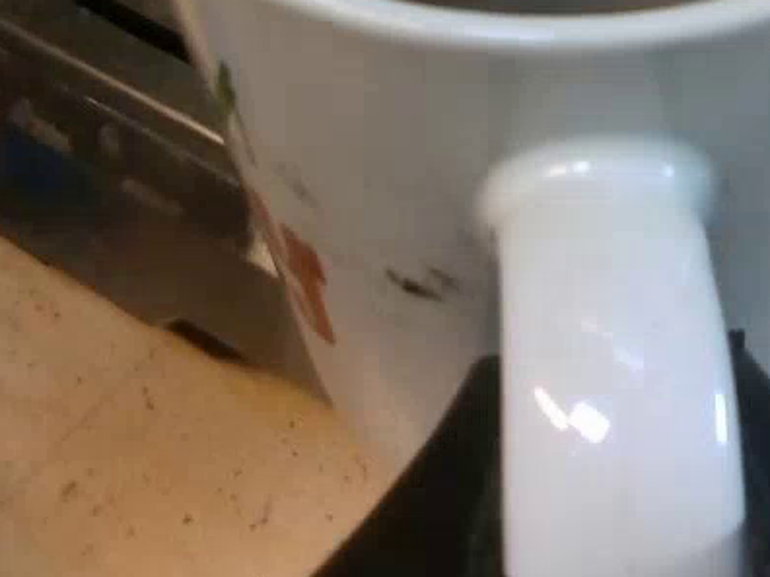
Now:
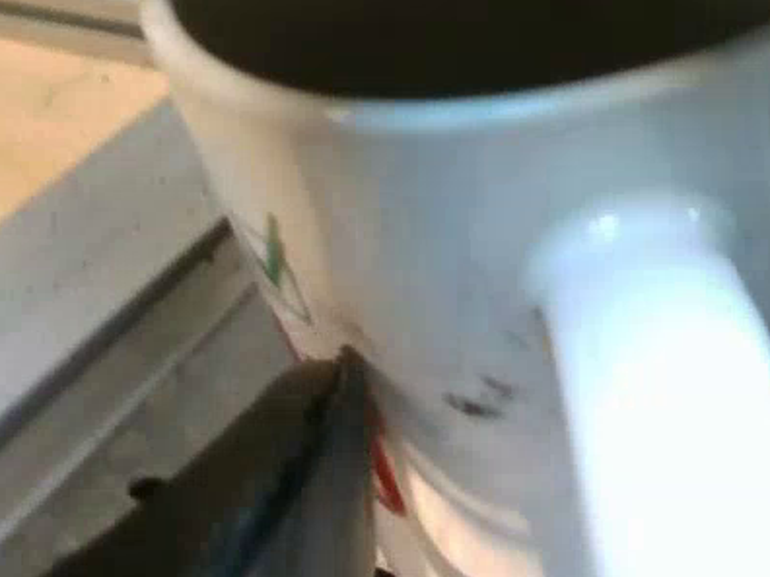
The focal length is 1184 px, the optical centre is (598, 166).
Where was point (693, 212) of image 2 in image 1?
moved
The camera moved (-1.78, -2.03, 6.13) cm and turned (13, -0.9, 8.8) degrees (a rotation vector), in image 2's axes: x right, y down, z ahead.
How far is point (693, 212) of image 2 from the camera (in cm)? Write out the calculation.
Match in image 1: it moved, so can't triangulate
Depth ≈ 10.2 cm
